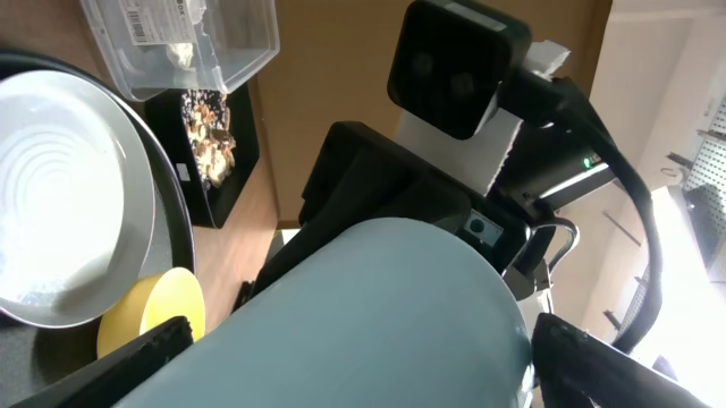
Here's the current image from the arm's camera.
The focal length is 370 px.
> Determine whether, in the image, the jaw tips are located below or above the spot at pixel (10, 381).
above
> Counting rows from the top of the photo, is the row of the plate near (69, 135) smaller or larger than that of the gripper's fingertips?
smaller
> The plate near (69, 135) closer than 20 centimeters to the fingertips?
no
